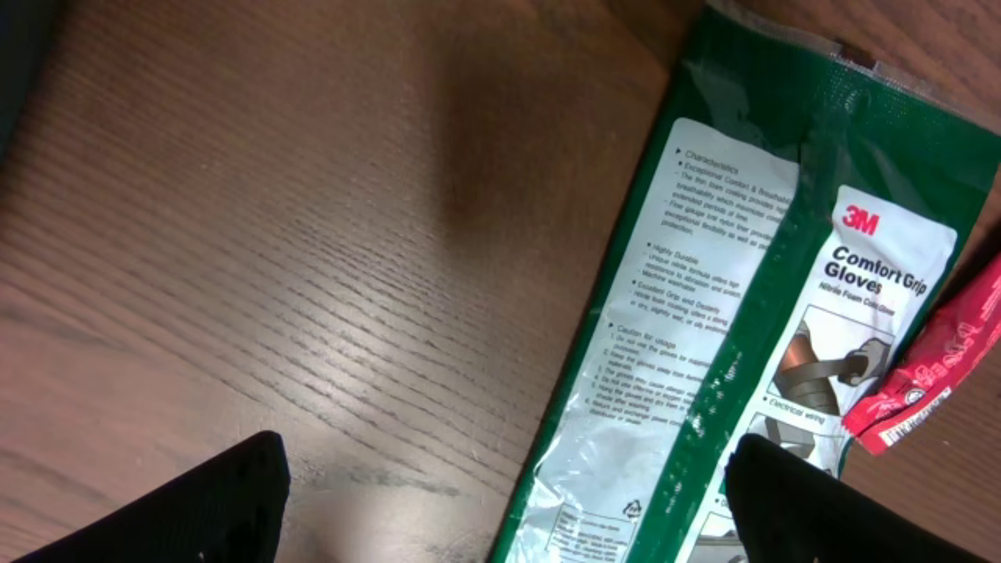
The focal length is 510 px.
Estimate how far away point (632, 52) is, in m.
0.184
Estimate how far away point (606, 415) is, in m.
0.203
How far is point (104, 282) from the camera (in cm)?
19.1
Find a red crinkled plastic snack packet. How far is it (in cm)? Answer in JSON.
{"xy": [957, 338], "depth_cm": 20.2}
